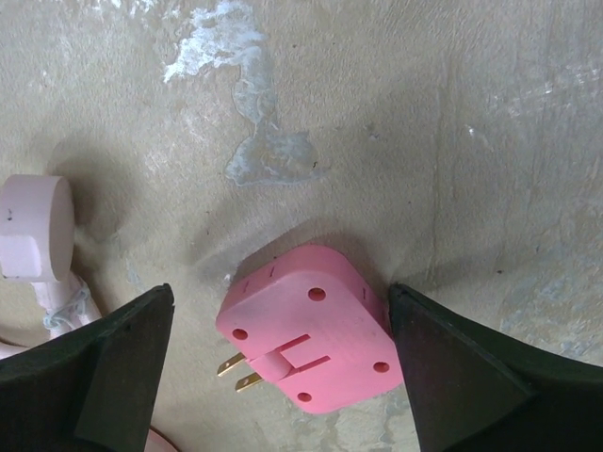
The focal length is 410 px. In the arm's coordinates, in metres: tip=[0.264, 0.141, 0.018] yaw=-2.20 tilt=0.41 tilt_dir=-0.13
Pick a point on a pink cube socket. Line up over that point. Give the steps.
Pink cube socket: pixel (302, 315)
Where the gripper would land: (281, 304)
Offset right in the image ≈ 0.010 m
Offset up in the image ≈ 0.003 m
Image right, in the arm's axes = (cos(yaw), sin(yaw)) = (cos(-2.20), sin(-2.20)) = (-0.589, -0.808)
Image up, in the arm's axes = (-sin(yaw), cos(yaw)) = (0.808, -0.589)
Move = offset right * image right + offset up * image up = 0.010 * (-0.589, -0.808) + 0.003 * (0.808, -0.589) = (-0.003, -0.010) m
Goal = tip + move = (0.264, 0.141) + (-0.003, -0.010) = (0.261, 0.131) m
Length of the move = sqrt((-0.003)^2 + (-0.010)^2) = 0.010 m
Lined up to begin with (within 0.02 m)? 0.010 < 0.02, so yes
